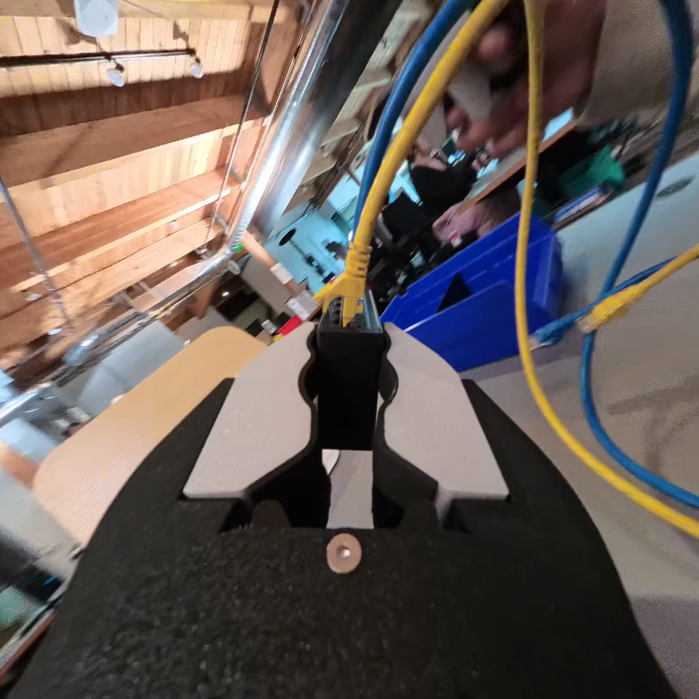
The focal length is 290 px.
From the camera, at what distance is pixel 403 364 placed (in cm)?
9.9

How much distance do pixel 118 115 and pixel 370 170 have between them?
14.092ft

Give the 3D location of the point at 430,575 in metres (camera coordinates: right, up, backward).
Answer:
(0.013, -0.036, -0.047)

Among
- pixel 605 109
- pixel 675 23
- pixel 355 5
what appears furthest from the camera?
pixel 355 5

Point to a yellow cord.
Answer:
(353, 287)

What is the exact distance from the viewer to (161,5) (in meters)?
2.088

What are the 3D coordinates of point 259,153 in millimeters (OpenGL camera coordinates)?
(-1316, 2880, -4301)

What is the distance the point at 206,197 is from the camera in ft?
15.224

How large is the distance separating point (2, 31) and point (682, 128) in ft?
14.616

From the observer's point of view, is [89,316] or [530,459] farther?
[89,316]

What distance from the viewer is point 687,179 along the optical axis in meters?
0.379

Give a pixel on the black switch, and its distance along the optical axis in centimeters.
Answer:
(348, 393), 11.0 centimeters

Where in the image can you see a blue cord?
(378,158)

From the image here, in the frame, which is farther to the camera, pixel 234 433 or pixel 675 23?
pixel 675 23

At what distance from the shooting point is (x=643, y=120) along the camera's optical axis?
2328mm

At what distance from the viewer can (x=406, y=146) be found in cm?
8.3

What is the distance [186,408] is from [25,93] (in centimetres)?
351.4

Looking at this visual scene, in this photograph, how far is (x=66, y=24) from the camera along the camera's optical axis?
82.48 inches

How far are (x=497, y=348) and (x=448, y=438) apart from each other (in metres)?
0.339

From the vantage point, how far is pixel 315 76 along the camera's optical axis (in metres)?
3.421
